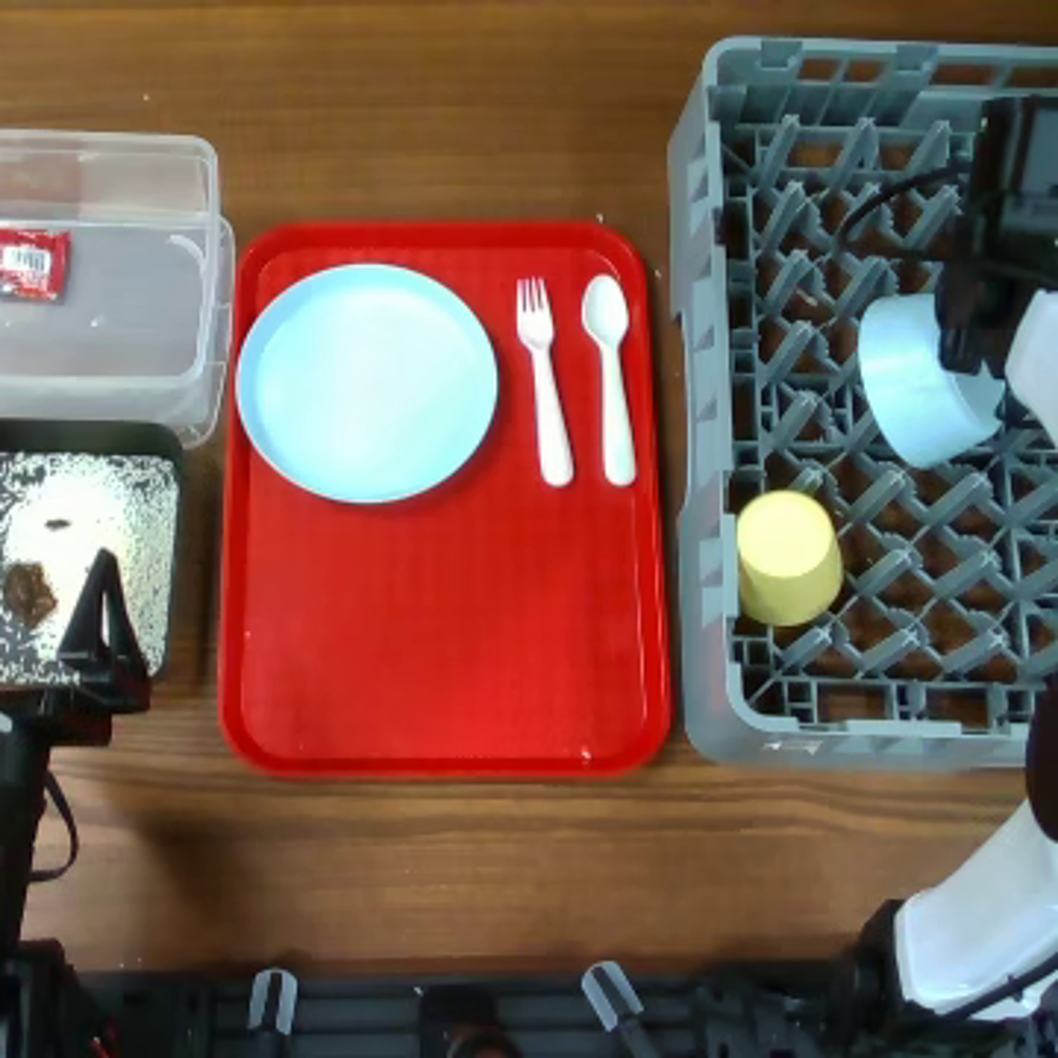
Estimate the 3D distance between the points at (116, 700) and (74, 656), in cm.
5.2
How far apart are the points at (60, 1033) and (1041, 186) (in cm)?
66.1
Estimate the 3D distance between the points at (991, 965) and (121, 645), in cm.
46.0
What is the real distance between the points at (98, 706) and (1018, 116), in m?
0.57
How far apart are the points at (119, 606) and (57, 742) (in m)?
0.08
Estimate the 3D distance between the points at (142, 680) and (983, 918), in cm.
42.9
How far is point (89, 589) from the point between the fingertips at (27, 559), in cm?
6.2
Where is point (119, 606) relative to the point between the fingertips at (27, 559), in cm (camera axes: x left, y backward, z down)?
-5.5, 1.9, 2.5
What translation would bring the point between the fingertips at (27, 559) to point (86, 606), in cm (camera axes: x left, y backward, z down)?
-4.5, 5.0, 2.3
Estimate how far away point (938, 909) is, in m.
0.65
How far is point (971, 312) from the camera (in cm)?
64.2
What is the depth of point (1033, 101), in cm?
66.9
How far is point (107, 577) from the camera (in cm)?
72.6
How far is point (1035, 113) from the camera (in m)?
0.66
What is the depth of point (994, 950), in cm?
60.1
